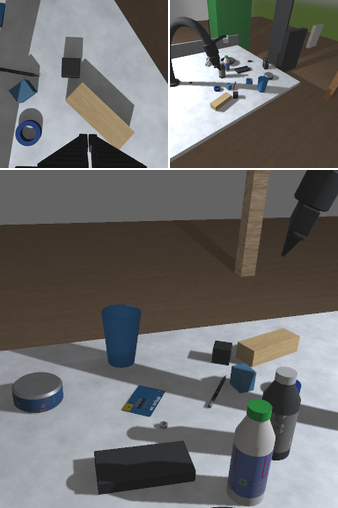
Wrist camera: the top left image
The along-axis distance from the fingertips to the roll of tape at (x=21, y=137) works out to 191 millimetres.
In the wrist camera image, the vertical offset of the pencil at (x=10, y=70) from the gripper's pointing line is 13 millimetres up.
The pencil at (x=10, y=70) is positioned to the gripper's left.
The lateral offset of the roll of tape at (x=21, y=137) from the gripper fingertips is 126 millimetres to the left.
